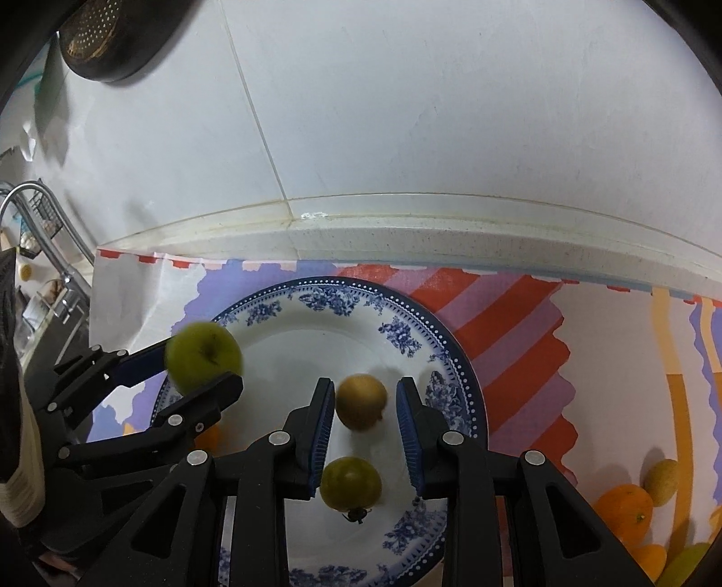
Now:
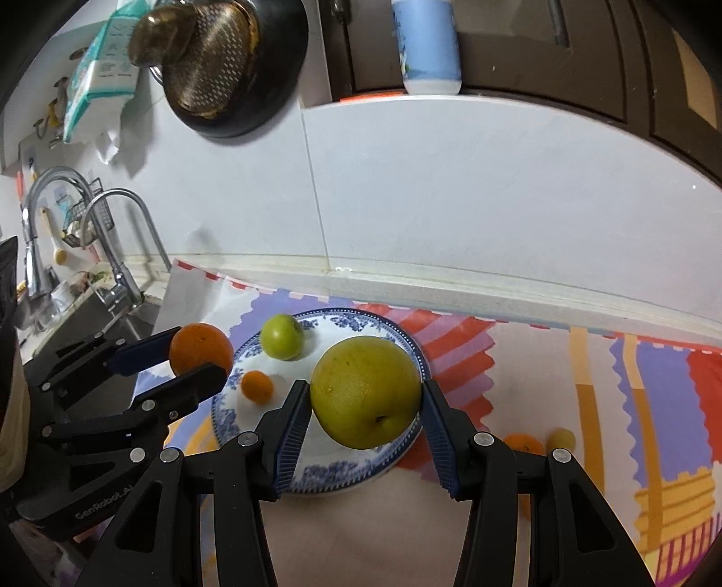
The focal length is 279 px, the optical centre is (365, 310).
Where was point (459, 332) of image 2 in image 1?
[510, 303]
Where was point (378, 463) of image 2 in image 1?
[402, 571]
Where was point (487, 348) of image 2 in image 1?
[555, 327]
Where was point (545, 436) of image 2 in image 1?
[640, 465]
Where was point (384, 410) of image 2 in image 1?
moved
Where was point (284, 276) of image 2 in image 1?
[234, 240]
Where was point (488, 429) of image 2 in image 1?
[573, 473]
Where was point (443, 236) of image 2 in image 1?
[476, 143]
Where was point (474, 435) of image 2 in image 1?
on the gripper
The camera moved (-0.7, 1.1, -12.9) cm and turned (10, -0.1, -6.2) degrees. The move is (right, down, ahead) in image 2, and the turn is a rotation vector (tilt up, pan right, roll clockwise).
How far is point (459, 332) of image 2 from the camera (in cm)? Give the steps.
Same point in image 1: (510, 303)
Lens distortion: too large to triangulate
Estimated depth ~ 29.7 cm
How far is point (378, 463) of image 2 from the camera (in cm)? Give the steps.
Same point in image 1: (402, 571)
Lens distortion: too large to triangulate
Estimated depth ~ 18.8 cm
